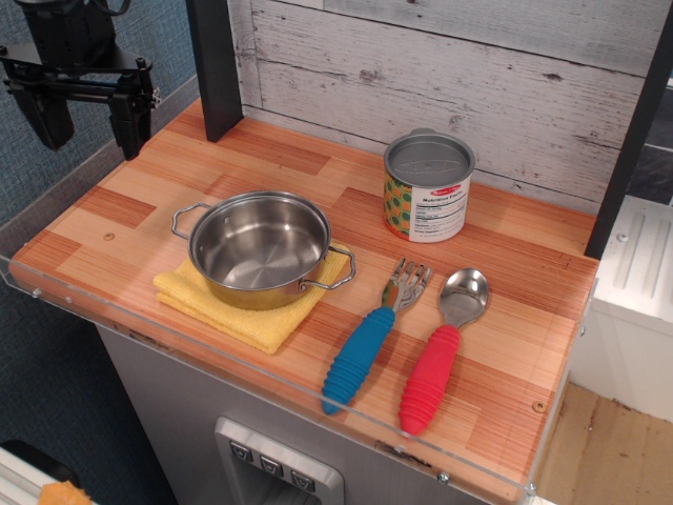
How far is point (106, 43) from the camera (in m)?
0.40
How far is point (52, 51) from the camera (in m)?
0.38
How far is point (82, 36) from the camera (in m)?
0.38
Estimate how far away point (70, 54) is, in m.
0.38
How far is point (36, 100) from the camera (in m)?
0.40
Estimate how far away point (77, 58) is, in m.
0.38
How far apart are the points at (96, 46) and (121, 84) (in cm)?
2.8
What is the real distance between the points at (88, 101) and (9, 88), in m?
0.05
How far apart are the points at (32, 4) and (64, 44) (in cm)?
2.9
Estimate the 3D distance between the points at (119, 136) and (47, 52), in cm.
6.3
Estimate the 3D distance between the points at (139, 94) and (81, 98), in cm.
4.1
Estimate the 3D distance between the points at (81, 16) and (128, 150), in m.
0.09
